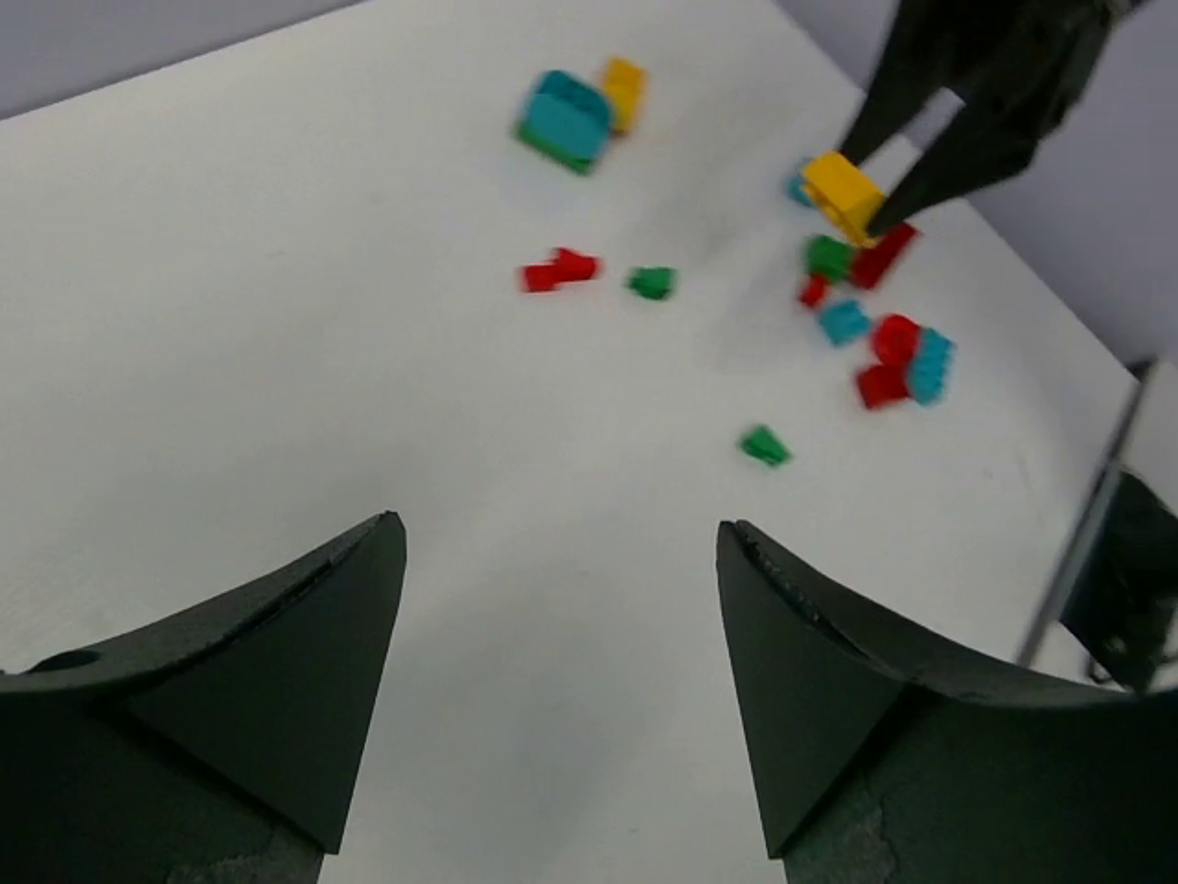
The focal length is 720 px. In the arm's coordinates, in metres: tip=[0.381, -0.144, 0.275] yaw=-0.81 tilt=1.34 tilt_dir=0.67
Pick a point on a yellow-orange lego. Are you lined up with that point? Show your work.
Yellow-orange lego: pixel (840, 188)
Spot straight below the gripper: (400, 683)
Gap right in the picture ≈ 0.153 m
Gap up in the picture ≈ 0.207 m
Picture right, in the arm's axes = (cos(yaw), sin(yaw)) = (cos(-0.81), sin(-0.81)) = (0.689, -0.724)
Picture up, in the arm's axes = (-sin(yaw), cos(yaw)) = (0.724, 0.689)
Move = gap right × picture right + gap up × picture up = 0.153 × (0.689, -0.724) + 0.207 × (0.724, 0.689) = (0.255, 0.032) m
Goal = tip + move = (0.381, -0.144) + (0.255, 0.032) = (0.636, -0.112) m
Length of the move = √(0.255² + 0.032²) = 0.257 m
Lined up (within 0.02 m)? 0.257 ≥ 0.02, so no
